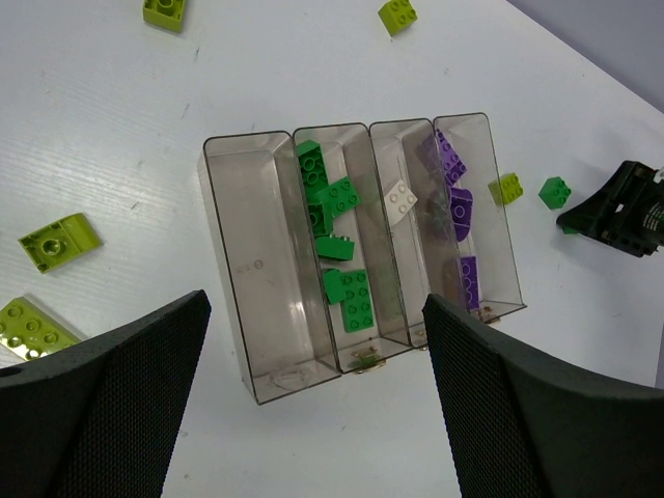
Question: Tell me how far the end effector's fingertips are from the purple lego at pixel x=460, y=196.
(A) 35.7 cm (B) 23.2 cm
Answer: A

